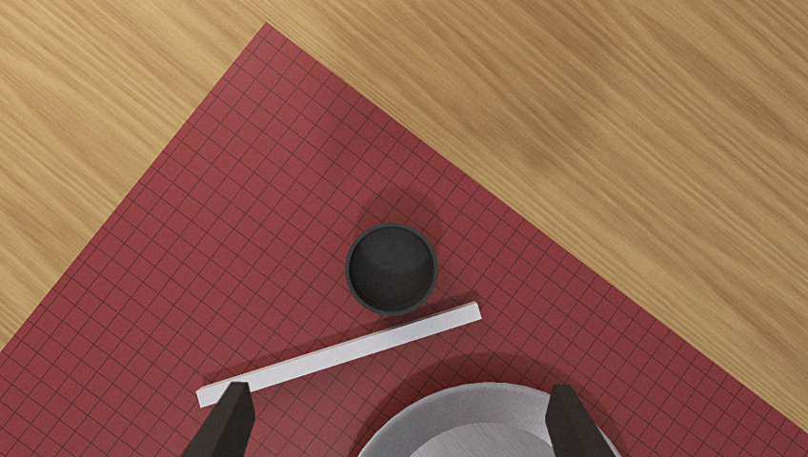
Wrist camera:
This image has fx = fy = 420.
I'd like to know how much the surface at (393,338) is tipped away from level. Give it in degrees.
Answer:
0 degrees
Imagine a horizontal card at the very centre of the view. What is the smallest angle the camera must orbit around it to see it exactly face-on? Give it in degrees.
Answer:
3 degrees
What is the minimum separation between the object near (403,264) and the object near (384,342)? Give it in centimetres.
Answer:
0.8 cm
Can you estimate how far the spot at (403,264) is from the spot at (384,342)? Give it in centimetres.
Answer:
4.1 cm
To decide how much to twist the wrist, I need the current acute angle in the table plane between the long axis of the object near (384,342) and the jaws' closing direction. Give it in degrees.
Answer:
18 degrees
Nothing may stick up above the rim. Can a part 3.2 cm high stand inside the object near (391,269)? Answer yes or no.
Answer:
No
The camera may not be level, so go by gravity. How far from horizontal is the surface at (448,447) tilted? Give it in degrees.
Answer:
0 degrees
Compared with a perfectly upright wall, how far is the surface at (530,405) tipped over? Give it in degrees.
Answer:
67 degrees
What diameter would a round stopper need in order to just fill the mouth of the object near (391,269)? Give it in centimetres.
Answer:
4.1 cm
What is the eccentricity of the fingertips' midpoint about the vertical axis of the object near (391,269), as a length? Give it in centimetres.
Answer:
3.6 cm
